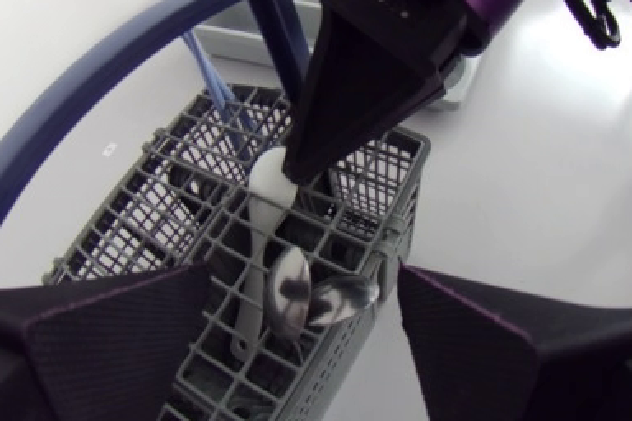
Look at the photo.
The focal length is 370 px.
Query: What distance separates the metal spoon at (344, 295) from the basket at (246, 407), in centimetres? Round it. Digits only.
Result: 6
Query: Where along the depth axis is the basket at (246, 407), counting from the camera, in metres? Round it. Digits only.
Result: 0.12
